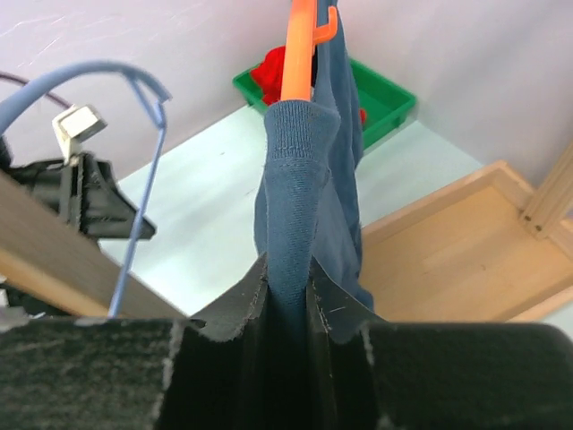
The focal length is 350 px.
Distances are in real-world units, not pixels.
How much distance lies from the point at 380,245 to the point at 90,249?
494 millimetres

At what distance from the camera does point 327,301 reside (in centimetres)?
9.1

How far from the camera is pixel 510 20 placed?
48.7 centimetres

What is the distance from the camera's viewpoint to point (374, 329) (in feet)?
0.116

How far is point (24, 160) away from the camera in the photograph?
2.445 ft

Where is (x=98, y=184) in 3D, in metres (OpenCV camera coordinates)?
(-0.230, -0.040, 0.415)

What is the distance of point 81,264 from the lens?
0.198 m

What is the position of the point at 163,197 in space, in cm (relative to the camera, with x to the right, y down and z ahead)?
(-28.3, -4.4, 77.9)

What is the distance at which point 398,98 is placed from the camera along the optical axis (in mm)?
765

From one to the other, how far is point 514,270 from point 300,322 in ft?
1.904

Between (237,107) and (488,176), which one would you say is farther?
(237,107)

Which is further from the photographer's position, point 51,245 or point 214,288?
point 214,288

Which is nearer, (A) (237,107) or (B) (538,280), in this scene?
(B) (538,280)

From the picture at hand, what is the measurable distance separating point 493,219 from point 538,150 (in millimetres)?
131

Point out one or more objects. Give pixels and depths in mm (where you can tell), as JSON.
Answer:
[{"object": "orange hanger", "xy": [297, 54]}, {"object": "t-shirt", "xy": [291, 179], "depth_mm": 105}]

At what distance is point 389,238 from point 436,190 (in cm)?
11.7

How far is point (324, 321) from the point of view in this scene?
0.078 m

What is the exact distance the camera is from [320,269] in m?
0.121
